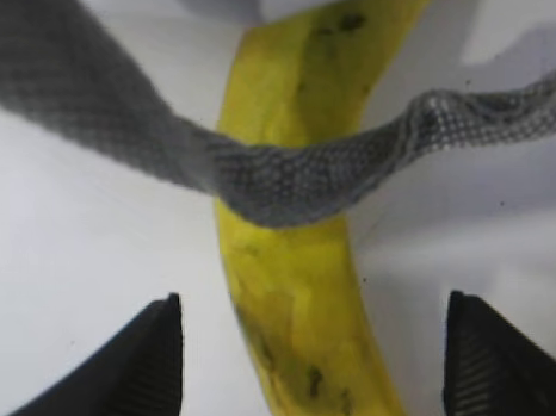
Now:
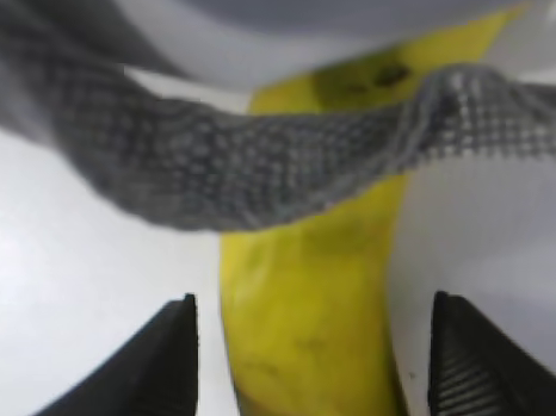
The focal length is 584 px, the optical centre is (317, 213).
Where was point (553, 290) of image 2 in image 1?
[506, 250]
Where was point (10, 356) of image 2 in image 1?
[44, 307]
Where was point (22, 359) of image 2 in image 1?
[55, 309]
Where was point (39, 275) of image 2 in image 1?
[72, 237]
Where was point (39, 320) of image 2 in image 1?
[71, 275]
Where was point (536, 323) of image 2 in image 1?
[492, 278]
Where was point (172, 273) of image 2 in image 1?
[188, 235]
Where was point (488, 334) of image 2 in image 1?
on the gripper
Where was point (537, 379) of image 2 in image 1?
on the gripper
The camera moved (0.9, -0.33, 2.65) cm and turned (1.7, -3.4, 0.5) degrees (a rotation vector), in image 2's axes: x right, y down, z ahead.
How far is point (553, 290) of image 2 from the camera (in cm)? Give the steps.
In image 1: (506, 250)
Lens distortion: small
Without the rotation = (506, 250) rotated by (-1.7, 3.4, -0.5) degrees = (546, 267)
Disparity in y = 267 − 290 = -23 px
Pixels from centre = 267 − 213 = 54 px
Depth = (focal length × move down − pixels from centre × move ahead) / disparity = (584 × (-0.33) − 54 × 2.65) / (-23) = (-192.72 − 143.1) / (-23) = -335.82 / (-23) = 14.6 cm
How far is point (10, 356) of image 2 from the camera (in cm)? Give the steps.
In image 1: (44, 307)
Lens distortion: small
Without the rotation = (44, 307) rotated by (-1.7, 3.4, -0.5) degrees = (85, 324)
Disparity in x = 85 − 10 = 75 px
Pixels from centre = 85 − 317 = -232 px
Depth = (focal length × move right − pixels from centre × move ahead) / disparity = (584 × 0.9 − (-232) × 2.65) / 75 = (525.6 − (-614.8)) / 75 = 1140.4 / 75 = 15.2 cm
